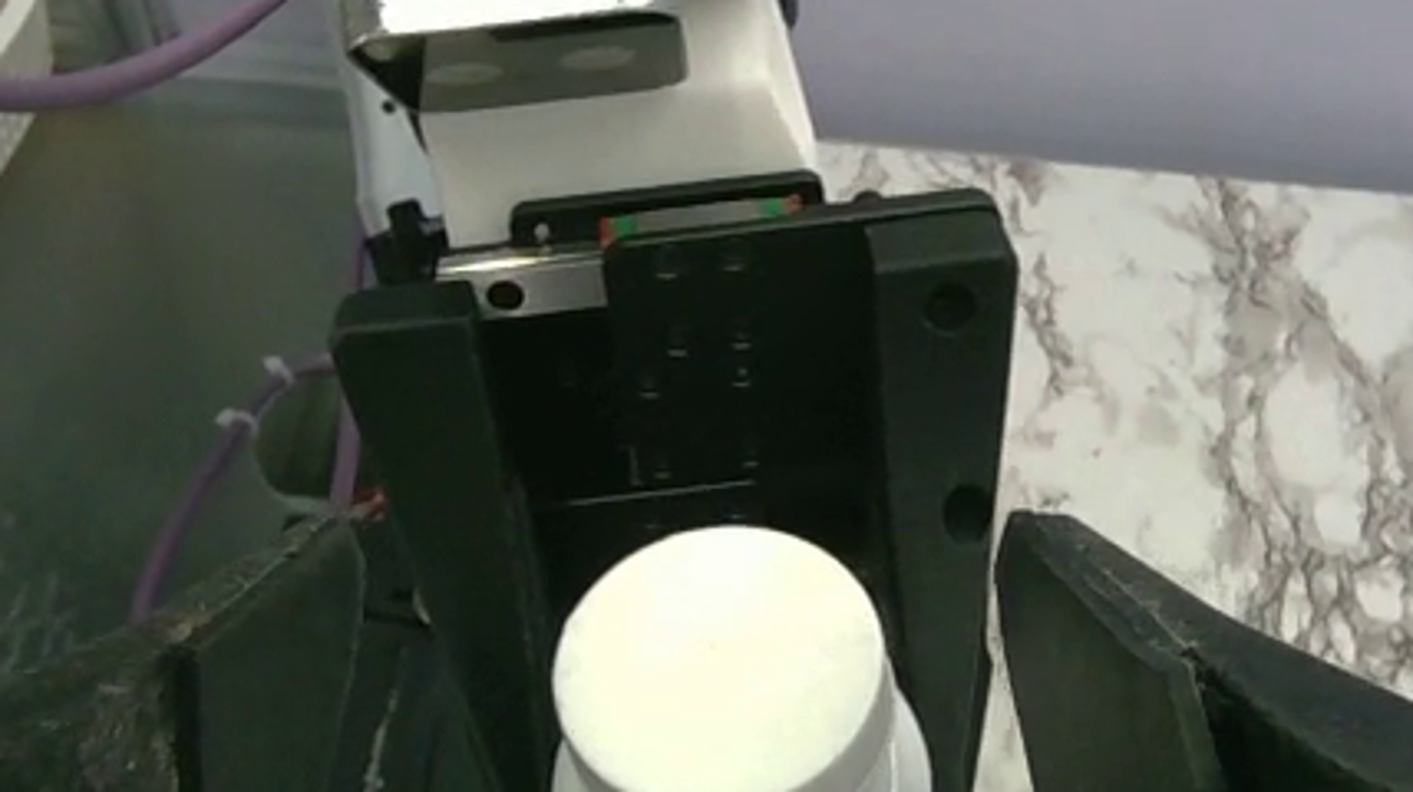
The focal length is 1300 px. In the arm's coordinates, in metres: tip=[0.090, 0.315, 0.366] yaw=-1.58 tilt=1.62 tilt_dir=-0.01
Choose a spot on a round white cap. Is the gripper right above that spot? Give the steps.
Round white cap: pixel (721, 684)
Going straight down, the gripper lands at: (674, 587)
Offset right in the picture ~ 0.005 m
Offset up in the picture ~ -0.013 m
Picture right, in the arm's axes = (cos(yaw), sin(yaw)) = (cos(-1.58), sin(-1.58)) = (-0.009, -1.000)
Picture up, in the arm's axes = (-sin(yaw), cos(yaw)) = (1.000, -0.009)
Move = offset right * picture right + offset up * picture up = 0.005 * (-0.009, -1.000) + (-0.013) * (1.000, -0.009) = (-0.013, -0.005) m
New position = tip + move = (0.090, 0.315) + (-0.013, -0.005) = (0.077, 0.310) m
Distance to move = sqrt((-0.013)**2 + (-0.005)**2) = 0.014 m
Lined up (within 0.02 m)? 0.014 < 0.02, so yes
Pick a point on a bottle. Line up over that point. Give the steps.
Bottle: pixel (744, 767)
Going straight down, the gripper lands at: (674, 587)
Offset right in the picture ~ 0.008 m
Offset up in the picture ~ -0.023 m
Picture right, in the arm's axes = (cos(yaw), sin(yaw)) = (cos(-1.58), sin(-1.58)) = (-0.009, -1.000)
Picture up, in the arm's axes = (-sin(yaw), cos(yaw)) = (1.000, -0.009)
Move = offset right * picture right + offset up * picture up = 0.008 * (-0.009, -1.000) + (-0.023) * (1.000, -0.009) = (-0.023, -0.008) m
New position = tip + move = (0.090, 0.315) + (-0.023, -0.008) = (0.067, 0.307) m
Distance to move = sqrt((-0.023)**2 + (-0.008)**2) = 0.024 m
Lined up before moving (within 0.02 m)? 0.024 >= 0.02, so no
